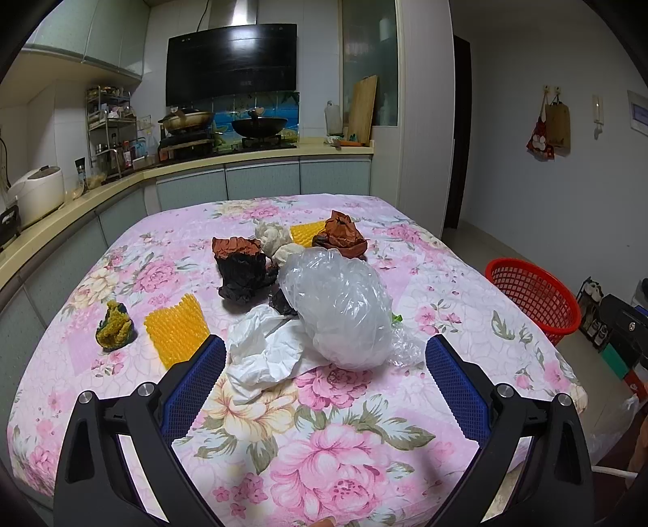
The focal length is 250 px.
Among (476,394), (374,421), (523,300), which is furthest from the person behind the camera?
(523,300)

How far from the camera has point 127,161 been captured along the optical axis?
1018mm

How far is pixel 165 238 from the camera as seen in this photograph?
16.23 inches

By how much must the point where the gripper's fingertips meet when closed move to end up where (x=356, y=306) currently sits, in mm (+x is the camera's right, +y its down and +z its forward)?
(21, -11, 28)

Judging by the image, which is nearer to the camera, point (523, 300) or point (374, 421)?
point (374, 421)

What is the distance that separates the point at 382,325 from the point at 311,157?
1.133m

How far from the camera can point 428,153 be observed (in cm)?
98.1

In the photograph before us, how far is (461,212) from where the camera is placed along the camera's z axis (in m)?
2.340

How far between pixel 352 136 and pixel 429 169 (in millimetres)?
500

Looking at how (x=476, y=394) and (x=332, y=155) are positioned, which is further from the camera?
(x=332, y=155)

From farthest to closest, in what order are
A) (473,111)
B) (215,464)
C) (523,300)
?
(473,111)
(523,300)
(215,464)

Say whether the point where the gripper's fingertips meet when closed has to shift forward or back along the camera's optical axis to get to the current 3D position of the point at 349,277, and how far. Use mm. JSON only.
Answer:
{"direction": "forward", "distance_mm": 37}

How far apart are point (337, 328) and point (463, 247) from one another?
216.0cm

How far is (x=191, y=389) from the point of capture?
0.074m

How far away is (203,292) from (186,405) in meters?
0.236

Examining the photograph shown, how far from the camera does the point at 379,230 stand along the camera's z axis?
0.423m

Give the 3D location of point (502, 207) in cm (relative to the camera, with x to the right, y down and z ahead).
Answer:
(161.1, -55.6, 178.2)

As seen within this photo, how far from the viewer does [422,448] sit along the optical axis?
127 millimetres

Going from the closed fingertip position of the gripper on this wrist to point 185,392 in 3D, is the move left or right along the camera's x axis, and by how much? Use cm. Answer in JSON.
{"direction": "left", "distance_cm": 4.8}

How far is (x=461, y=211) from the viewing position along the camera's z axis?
7.676ft

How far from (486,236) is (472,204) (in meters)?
0.358

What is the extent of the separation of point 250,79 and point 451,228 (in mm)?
2235

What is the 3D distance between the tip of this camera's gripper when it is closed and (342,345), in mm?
36

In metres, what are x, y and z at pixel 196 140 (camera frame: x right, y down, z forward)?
(-0.652, -0.662, 1.039)

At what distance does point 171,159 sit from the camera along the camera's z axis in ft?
4.013

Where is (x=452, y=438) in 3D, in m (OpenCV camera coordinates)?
(0.091, 0.119, 0.129)

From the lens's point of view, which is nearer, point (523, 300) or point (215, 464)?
point (215, 464)
